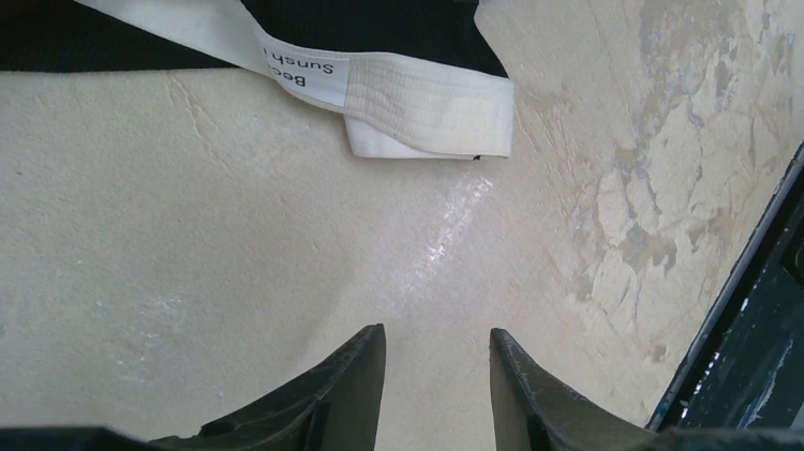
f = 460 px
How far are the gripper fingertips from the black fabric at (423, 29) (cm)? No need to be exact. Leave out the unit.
14
